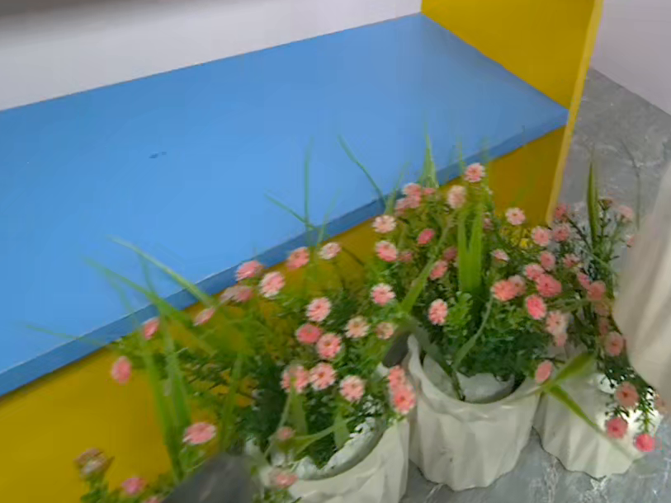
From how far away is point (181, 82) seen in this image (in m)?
0.447

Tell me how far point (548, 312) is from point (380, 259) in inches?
3.32

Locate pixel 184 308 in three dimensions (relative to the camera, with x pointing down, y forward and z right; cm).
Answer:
(2.5, 32.0, -7.0)

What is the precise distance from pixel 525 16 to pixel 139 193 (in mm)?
293

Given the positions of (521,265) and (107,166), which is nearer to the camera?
(521,265)

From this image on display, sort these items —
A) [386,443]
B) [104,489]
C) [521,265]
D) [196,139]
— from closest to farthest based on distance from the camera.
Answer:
[104,489] → [521,265] → [386,443] → [196,139]

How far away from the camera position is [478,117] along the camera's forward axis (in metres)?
0.404

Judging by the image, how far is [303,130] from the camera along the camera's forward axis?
1.315ft

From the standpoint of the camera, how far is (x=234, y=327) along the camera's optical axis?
290 millimetres

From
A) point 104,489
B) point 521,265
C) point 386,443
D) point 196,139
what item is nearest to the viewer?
point 104,489

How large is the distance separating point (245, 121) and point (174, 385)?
0.627ft

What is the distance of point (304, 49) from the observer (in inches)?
18.88

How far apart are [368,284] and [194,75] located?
259 millimetres

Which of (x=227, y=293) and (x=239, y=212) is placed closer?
(x=227, y=293)

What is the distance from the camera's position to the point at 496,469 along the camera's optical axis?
1.185 ft

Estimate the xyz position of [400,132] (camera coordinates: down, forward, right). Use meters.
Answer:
(-0.079, 0.395, 0.046)

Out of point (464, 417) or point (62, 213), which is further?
point (62, 213)

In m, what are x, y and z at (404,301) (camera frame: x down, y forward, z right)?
(0.023, 0.288, 0.036)

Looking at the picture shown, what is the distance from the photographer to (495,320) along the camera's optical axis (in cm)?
27.2

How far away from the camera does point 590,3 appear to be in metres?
0.348

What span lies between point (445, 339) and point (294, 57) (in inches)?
10.82

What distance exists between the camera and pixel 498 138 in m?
0.386

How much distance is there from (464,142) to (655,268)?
0.247 meters
